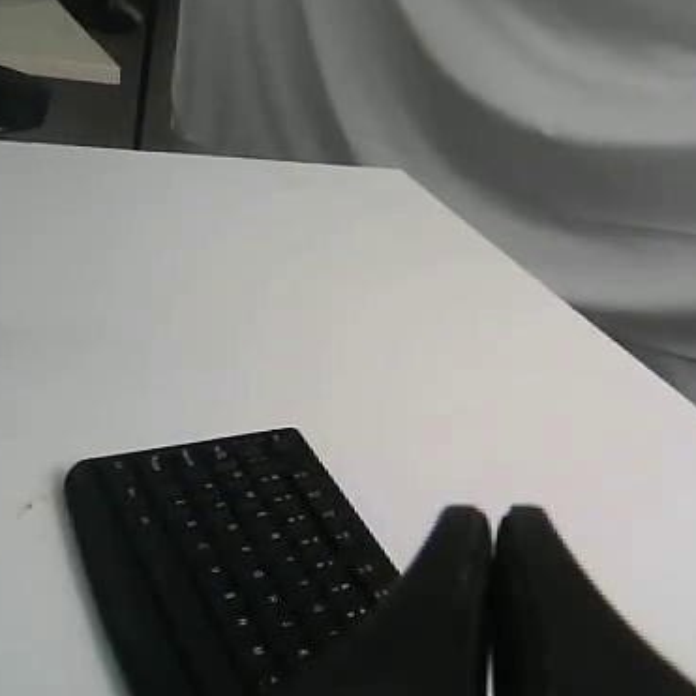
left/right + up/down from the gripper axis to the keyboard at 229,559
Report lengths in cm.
13.0 cm to the left; 19.4 cm down
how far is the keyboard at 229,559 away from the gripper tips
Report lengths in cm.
39.7 cm
